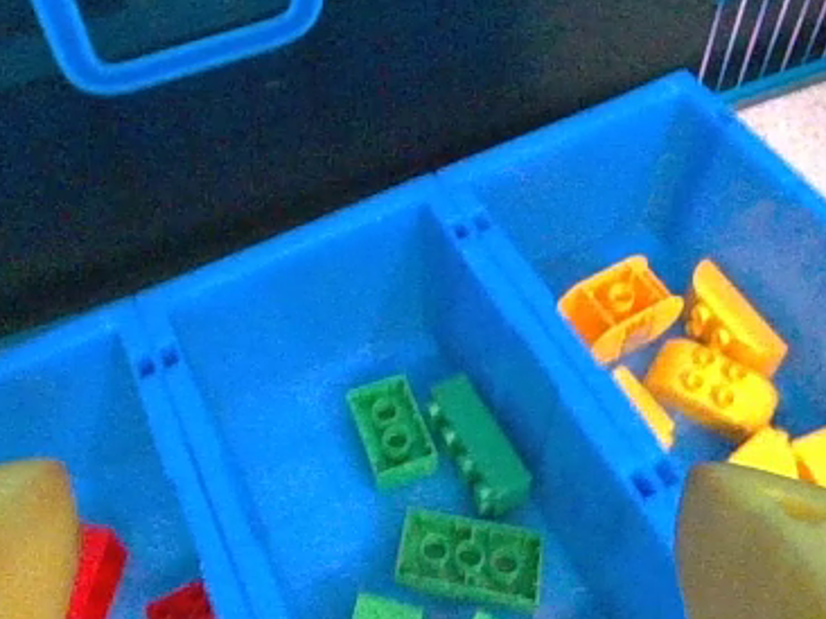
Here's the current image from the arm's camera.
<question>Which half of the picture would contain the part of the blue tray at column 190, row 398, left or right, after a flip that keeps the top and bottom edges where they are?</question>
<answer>Right</answer>
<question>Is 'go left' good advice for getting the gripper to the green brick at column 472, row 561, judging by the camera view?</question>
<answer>No</answer>
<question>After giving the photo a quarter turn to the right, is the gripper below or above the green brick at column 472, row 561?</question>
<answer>Above</answer>
